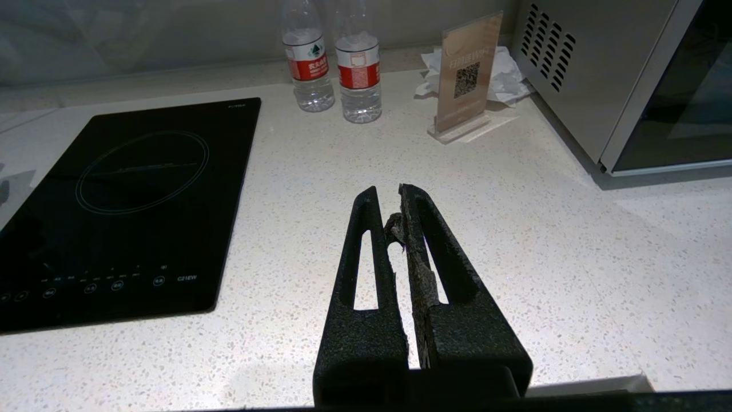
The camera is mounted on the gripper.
Does pixel (207,173) sit beyond the 130 cm mark from the camera? True or false? Answer: false
Does pixel (238,123) sit beyond the 80 cm mark from the camera? True or false? Answer: false
Does pixel (226,350) sit beyond the 70 cm mark from the camera? True or false? Answer: false
Does pixel (596,379) sit beyond the 15 cm mark from the camera? True or false? Answer: true
